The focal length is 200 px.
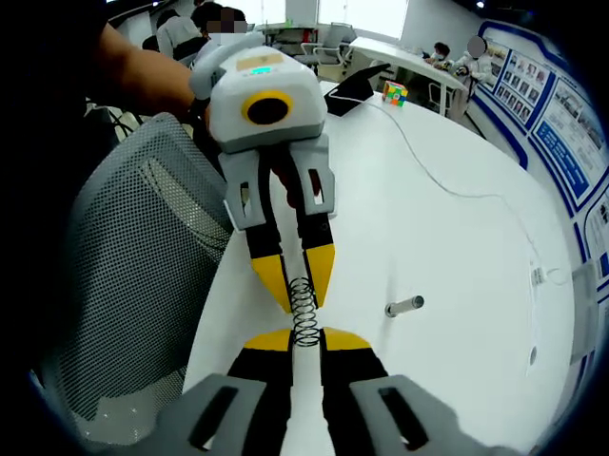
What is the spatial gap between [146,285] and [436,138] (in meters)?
0.600

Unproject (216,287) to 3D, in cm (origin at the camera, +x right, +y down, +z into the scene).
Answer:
(-10.2, 5.8, 20.4)

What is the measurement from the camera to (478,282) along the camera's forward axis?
0.211 metres

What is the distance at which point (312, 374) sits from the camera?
0.541 feet

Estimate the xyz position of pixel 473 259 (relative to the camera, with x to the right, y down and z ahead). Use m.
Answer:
(0.251, 0.037, 0.228)

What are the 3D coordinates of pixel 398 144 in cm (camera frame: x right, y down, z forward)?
(17.7, -17.7, 33.8)

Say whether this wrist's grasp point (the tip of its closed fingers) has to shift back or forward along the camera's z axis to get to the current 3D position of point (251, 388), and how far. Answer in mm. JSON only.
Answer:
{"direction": "back", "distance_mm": 77}

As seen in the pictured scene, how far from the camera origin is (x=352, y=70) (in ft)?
5.920

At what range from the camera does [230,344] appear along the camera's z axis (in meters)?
0.175

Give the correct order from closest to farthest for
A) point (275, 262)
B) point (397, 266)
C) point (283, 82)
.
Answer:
point (283, 82) → point (275, 262) → point (397, 266)

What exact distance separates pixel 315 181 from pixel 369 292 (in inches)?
5.34

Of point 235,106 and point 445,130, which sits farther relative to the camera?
point 445,130

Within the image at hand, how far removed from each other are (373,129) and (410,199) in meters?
0.186

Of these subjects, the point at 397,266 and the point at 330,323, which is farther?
the point at 397,266

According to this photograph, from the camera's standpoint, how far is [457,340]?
176mm

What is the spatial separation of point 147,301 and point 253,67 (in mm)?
228

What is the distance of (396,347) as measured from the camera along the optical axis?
0.584 ft

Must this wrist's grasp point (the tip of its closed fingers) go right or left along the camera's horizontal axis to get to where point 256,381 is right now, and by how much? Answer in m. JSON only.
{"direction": "left", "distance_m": 0.021}

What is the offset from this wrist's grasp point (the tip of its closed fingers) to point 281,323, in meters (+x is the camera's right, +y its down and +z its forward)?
(-0.031, 0.028, 0.063)

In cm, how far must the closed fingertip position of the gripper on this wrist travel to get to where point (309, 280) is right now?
3.3

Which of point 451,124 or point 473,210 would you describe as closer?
point 473,210

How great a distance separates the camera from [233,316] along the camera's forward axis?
18.9cm

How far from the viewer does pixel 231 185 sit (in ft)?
0.428

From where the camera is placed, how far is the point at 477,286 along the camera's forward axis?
20.8 centimetres

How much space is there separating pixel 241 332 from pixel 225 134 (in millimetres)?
180

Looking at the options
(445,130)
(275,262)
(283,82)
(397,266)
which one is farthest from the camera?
(445,130)

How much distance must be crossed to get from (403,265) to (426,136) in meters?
0.347
